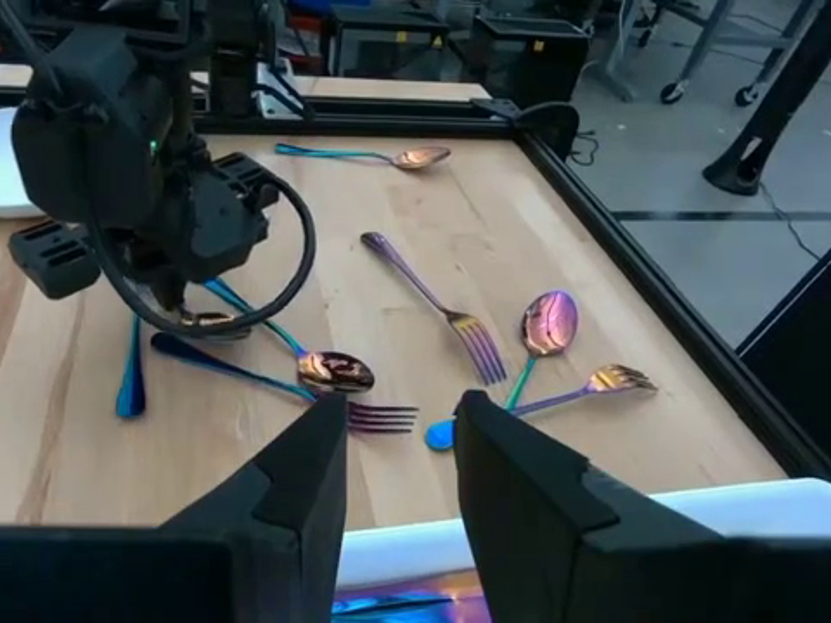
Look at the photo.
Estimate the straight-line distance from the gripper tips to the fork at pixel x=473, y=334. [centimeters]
35.0

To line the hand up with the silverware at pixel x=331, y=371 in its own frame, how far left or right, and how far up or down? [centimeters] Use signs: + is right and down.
[-2.3, 12.1]

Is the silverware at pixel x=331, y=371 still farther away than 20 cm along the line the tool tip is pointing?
Yes

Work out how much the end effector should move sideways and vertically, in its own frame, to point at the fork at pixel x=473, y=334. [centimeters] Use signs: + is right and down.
[8.8, 11.7]

